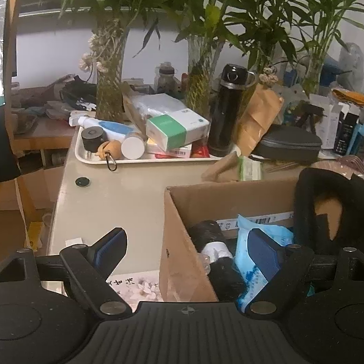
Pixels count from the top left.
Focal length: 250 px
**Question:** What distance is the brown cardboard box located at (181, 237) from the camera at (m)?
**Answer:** 0.206 m

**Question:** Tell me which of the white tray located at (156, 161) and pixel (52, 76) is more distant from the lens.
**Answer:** pixel (52, 76)

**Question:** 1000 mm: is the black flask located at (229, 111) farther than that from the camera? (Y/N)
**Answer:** N

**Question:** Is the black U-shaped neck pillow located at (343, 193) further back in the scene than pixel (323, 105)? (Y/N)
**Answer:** N

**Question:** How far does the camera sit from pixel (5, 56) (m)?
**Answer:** 0.468 m

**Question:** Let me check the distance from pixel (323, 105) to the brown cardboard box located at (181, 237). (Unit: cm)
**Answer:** 77.6 cm

